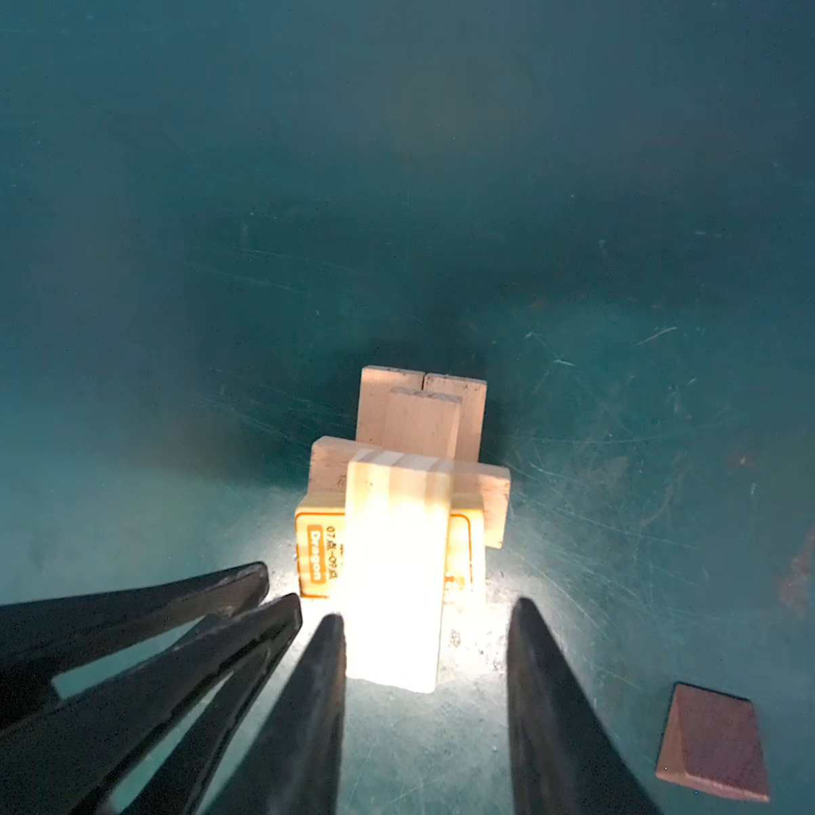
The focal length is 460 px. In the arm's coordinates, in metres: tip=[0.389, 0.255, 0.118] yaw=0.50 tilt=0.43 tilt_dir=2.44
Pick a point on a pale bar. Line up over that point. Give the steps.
Pale bar: at (395, 564)
Going straight down, the gripper lands at: (415, 571)
Offset right in the picture ≈ -0.005 m
Offset up in the picture ≈ 0.002 m
Picture right, in the arm's axes = (cos(yaw), sin(yaw)) = (cos(0.50), sin(0.50)) = (0.878, 0.479)
Picture up, in the arm's axes = (-sin(yaw), cos(yaw)) = (-0.479, 0.878)
Move = offset right × picture right + offset up × picture up = -0.005 × (0.878, 0.479) + 0.002 × (-0.479, 0.878) = (-0.005, -0.001) m
New position = tip + move = (0.389, 0.255) + (-0.005, -0.001) = (0.384, 0.254) m
Distance to move = √((-0.005)² + (-0.001)²) = 0.005 m
Lined up before moving (within 0.02 m)? 0.005 < 0.02, so yes
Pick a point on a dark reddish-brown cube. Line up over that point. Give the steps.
Dark reddish-brown cube: at (712, 744)
Going straight down, the gripper lands at: (415, 571)
Offset right in the picture ≈ 0.106 m
Offset up in the picture ≈ -0.088 m
Picture right, in the arm's axes = (cos(yaw), sin(yaw)) = (cos(0.50), sin(0.50)) = (0.878, 0.479)
Picture up, in the arm's axes = (-sin(yaw), cos(yaw)) = (-0.479, 0.878)
Move = offset right × picture right + offset up × picture up = 0.106 × (0.878, 0.479) + (-0.088) × (-0.479, 0.878) = (0.135, -0.026) m
New position = tip + move = (0.389, 0.255) + (0.135, -0.026) = (0.524, 0.229) m
Distance to move = √(0.135² + (-0.026)²) = 0.137 m
Lined up before moving (within 0.02 m)? 0.137 ≥ 0.02, so no
